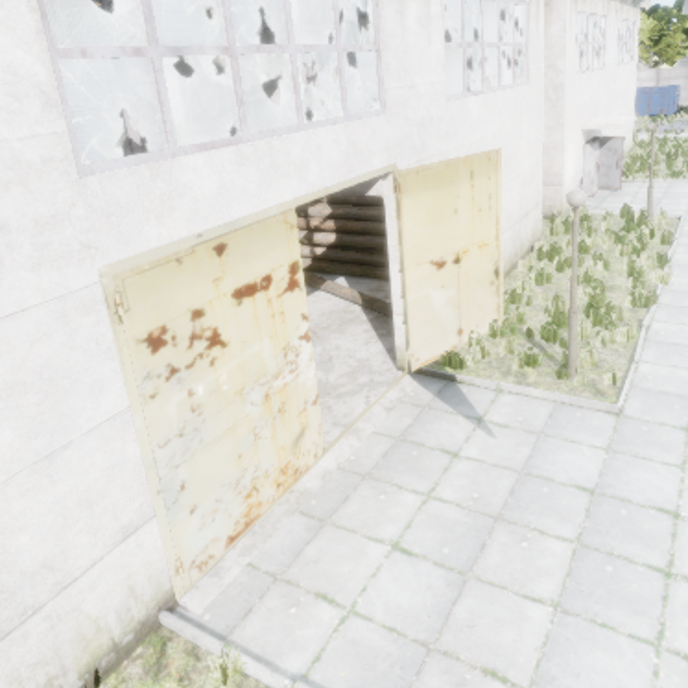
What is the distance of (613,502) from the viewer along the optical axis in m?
7.90

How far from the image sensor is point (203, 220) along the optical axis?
21.3 feet

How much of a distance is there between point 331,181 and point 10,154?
4.45 meters

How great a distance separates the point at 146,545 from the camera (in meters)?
6.76

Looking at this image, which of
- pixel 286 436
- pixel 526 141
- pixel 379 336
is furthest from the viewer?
pixel 526 141

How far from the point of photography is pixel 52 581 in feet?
19.4

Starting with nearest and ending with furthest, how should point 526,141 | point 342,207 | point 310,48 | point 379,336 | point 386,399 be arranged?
point 310,48 < point 386,399 < point 379,336 < point 526,141 < point 342,207

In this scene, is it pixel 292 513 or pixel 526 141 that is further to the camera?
pixel 526 141

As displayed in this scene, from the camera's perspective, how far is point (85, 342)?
18.5 ft

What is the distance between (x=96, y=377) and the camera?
5.82 metres

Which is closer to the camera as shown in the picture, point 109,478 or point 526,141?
point 109,478

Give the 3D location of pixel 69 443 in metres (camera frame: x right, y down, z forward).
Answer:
(-2.48, 0.85, 5.73)

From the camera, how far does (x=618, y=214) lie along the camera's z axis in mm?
20035

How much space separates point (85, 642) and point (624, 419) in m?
7.81

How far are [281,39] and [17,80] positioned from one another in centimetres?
1785

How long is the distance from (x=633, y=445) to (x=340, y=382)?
201 inches

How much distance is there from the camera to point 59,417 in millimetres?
5595

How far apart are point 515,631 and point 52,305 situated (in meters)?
5.55

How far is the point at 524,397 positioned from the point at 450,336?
2028mm

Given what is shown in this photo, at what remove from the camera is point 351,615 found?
6935 mm

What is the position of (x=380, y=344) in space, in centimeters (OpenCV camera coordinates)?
(81, -7, 1260)

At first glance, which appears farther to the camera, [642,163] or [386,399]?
[642,163]

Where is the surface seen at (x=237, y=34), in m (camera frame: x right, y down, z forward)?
(-4.02, -11.67, 21.02)
